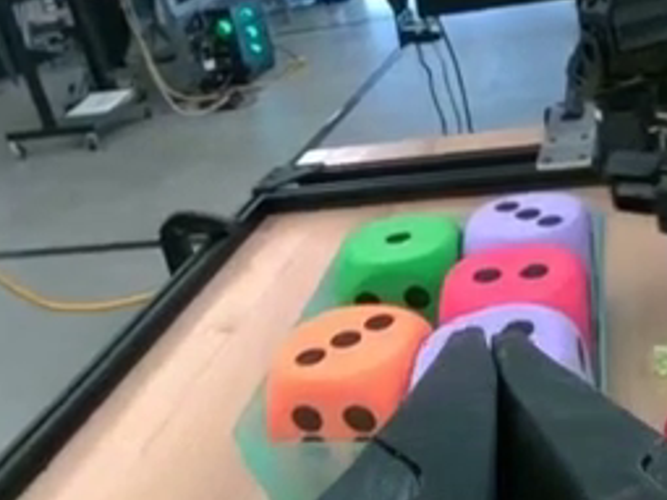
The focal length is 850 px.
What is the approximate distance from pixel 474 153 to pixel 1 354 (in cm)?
224.3

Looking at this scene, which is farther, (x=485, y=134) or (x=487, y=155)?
(x=485, y=134)

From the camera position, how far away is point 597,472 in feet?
0.225

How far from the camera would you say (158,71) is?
5112mm

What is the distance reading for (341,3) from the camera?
237.60 inches

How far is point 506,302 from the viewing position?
1.495 feet

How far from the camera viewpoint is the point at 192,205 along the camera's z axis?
3.517 meters

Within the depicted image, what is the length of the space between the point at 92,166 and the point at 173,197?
0.887m

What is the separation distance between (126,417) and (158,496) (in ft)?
0.321

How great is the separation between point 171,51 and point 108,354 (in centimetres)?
477.8

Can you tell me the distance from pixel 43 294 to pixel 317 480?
111.06 inches

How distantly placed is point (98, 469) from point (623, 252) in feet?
1.324

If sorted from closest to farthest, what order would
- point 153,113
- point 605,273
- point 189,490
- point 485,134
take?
point 189,490 → point 605,273 → point 485,134 → point 153,113

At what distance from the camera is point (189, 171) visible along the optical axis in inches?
153.96

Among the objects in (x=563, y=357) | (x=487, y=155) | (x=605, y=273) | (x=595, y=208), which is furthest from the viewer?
(x=487, y=155)

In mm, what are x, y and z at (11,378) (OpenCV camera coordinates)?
(-929, 370, 2572)

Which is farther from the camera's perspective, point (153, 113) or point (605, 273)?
point (153, 113)

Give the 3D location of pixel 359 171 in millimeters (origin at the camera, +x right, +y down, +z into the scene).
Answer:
(29, -83, 889)

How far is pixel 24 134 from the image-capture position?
4898 millimetres

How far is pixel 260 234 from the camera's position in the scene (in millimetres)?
842

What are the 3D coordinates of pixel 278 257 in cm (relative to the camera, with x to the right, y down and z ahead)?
(-4.8, 0.6, 78.0)

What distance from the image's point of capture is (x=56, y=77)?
5622 millimetres

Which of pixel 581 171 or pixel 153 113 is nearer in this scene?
pixel 581 171
